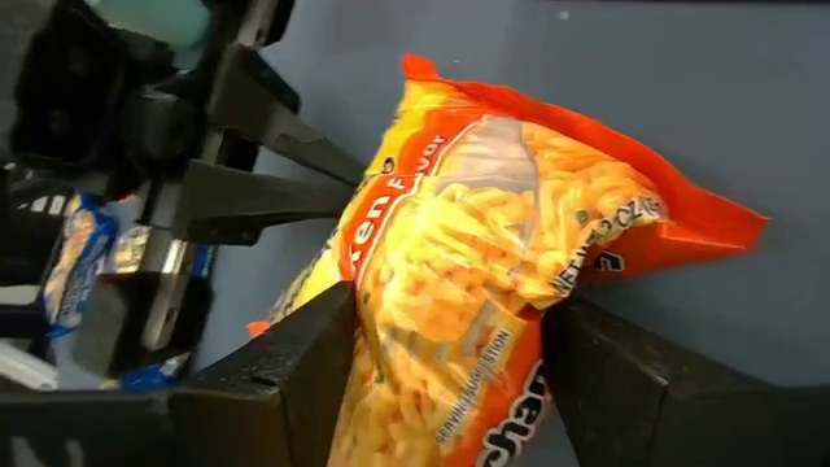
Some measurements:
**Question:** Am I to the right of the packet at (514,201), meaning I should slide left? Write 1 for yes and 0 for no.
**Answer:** 0

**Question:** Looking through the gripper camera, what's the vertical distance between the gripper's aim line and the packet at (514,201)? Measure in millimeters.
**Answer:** 30 millimetres up

